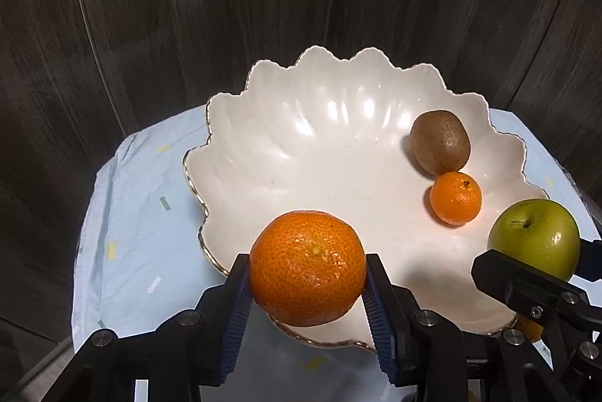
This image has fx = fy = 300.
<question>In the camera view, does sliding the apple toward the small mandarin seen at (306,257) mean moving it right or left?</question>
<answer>left</answer>
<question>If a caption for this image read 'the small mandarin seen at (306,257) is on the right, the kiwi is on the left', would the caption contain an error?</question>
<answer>yes</answer>
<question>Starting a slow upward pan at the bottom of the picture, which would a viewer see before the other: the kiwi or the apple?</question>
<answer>the apple</answer>
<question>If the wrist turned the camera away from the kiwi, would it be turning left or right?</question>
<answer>left</answer>
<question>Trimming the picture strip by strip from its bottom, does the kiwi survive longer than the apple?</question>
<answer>yes</answer>
